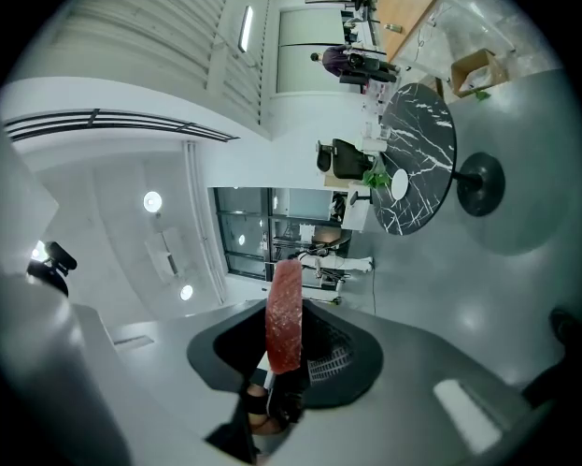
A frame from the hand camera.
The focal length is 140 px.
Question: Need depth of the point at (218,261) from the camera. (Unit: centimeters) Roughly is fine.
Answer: Maybe 515 cm.

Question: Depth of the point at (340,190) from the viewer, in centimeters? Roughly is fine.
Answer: Around 337 cm.

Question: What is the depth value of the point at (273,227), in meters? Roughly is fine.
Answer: About 4.53 m from the camera.

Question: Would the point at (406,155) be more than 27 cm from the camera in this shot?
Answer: yes

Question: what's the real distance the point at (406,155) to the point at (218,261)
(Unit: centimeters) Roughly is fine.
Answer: About 594 cm, straight-line.

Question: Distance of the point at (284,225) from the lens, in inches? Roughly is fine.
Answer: It's about 174 in away.

